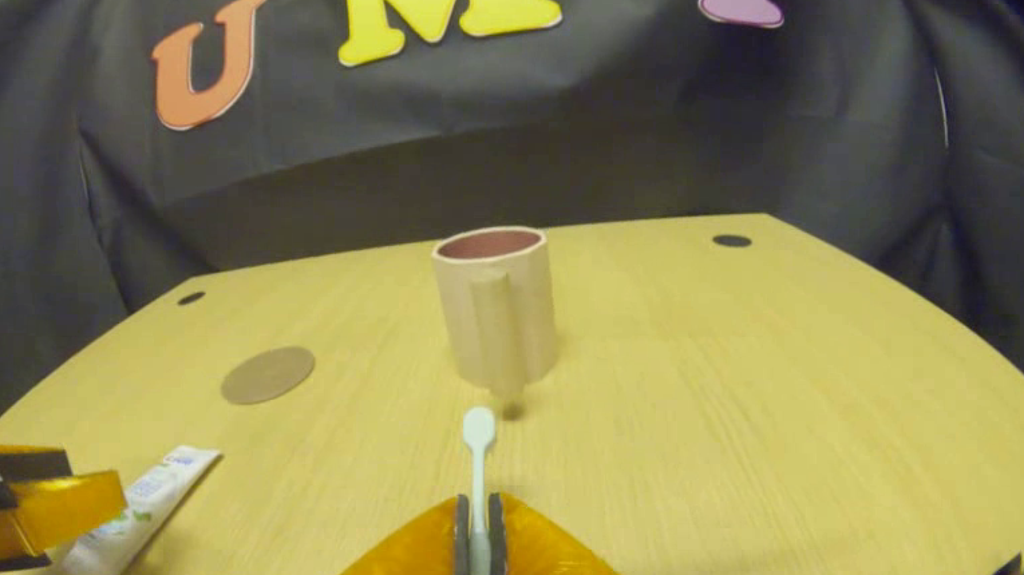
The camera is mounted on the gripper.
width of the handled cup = 74 millimeters
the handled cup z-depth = 241 millimeters
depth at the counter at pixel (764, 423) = 215 millimeters
